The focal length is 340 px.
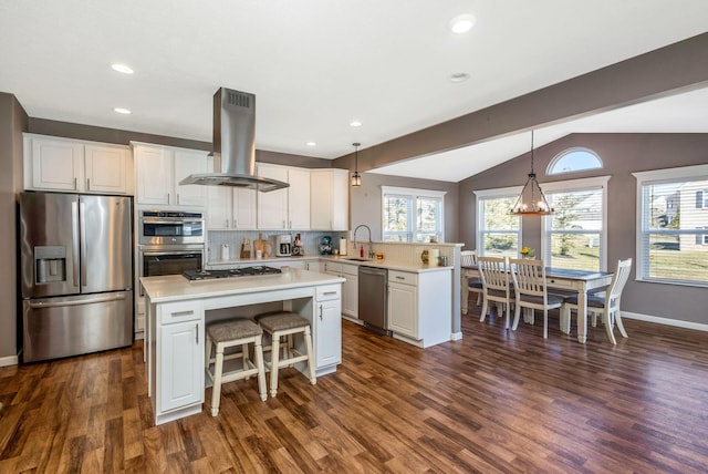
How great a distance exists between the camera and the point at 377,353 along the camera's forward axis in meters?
3.67

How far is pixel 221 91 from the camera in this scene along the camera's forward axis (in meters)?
3.05

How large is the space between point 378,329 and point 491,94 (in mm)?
2916

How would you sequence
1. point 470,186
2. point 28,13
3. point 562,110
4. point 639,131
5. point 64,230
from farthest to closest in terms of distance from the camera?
point 470,186
point 639,131
point 64,230
point 562,110
point 28,13

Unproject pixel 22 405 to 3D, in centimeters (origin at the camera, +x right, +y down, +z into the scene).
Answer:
(-249, 127, 258)

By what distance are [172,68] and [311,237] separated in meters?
3.63

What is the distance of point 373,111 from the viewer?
3709 millimetres

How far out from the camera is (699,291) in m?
4.52

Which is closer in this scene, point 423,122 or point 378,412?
point 378,412

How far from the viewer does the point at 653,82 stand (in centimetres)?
241

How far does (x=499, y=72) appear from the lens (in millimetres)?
2738

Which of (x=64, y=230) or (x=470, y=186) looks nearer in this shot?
(x=64, y=230)

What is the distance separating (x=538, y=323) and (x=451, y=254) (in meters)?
1.91

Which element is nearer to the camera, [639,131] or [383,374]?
[383,374]

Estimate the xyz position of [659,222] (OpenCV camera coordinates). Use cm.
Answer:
(433, -21, 488)

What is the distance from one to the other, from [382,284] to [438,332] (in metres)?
0.86

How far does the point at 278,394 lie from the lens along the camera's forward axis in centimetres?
278

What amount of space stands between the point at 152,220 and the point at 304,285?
7.61 ft

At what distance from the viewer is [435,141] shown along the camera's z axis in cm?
419

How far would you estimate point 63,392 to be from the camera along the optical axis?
2.81 metres

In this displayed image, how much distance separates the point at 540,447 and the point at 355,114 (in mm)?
3341

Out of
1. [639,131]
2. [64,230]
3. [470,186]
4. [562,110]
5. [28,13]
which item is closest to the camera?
[28,13]

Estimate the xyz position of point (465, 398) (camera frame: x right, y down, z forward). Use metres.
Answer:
(0.88, 1.27, 2.72)
